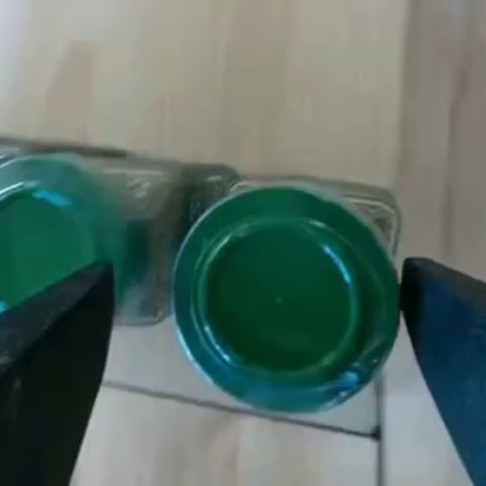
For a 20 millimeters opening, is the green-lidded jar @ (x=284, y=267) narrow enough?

no

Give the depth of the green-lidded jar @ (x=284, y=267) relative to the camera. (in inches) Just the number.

4.0

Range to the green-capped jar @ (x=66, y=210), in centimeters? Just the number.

11.5

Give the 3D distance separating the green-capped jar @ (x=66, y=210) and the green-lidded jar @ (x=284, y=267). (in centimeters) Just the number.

4.7

